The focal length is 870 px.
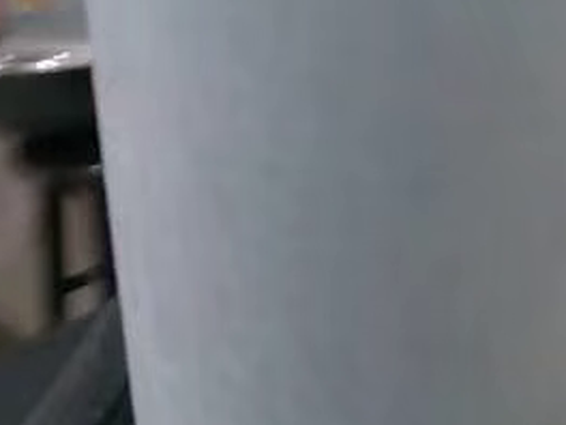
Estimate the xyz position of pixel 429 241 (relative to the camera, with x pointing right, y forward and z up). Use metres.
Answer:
(0.009, 0.053, -0.002)

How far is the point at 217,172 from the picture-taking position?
5.5cm

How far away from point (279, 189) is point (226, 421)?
0.01 m

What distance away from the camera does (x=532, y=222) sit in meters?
0.05

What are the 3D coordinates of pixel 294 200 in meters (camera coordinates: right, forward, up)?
(0.001, 0.053, 0.001)

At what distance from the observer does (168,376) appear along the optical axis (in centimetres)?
5.8

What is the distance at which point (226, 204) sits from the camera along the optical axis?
0.06m

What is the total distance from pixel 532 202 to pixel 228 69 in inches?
0.79

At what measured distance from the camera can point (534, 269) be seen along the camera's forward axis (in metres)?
0.05

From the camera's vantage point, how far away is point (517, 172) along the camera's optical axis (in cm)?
5.2

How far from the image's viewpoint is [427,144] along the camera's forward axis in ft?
0.17

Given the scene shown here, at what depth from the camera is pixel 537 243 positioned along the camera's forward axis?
5.3 centimetres

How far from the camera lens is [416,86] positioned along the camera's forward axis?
1.97 inches

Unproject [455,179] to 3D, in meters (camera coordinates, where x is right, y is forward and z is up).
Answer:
(0.010, 0.052, 0.002)

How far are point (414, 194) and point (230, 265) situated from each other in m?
0.01
